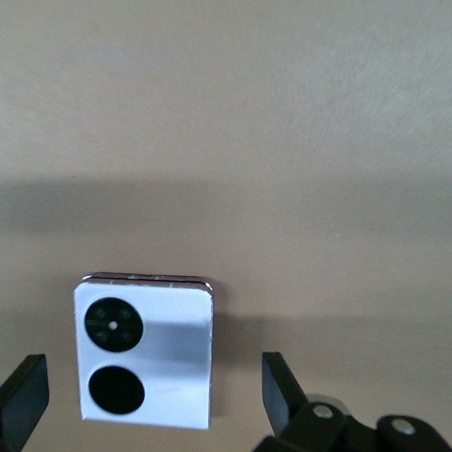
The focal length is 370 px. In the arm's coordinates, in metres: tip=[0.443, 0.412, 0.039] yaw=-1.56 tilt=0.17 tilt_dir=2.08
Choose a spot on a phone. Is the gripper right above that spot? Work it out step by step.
Phone: at (146, 362)
Going straight down, the gripper lands at: (163, 338)
Error right in the picture ~ -0.008 m
Error up in the picture ~ -0.014 m
Picture right, in the arm's axes = (cos(yaw), sin(yaw)) = (cos(-1.56), sin(-1.56)) = (0.011, -1.000)
Picture up, in the arm's axes = (-sin(yaw), cos(yaw)) = (1.000, 0.011)
Move = error right * picture right + error up * picture up = -0.008 * (0.011, -1.000) + (-0.014) * (1.000, 0.011) = (-0.014, 0.008) m
Goal = tip + move = (0.443, 0.412) + (-0.014, 0.008) = (0.429, 0.420) m
Length of the move = sqrt((-0.014)**2 + 0.008**2) = 0.016 m
Lined up (within 0.02 m)? 0.016 < 0.02, so yes
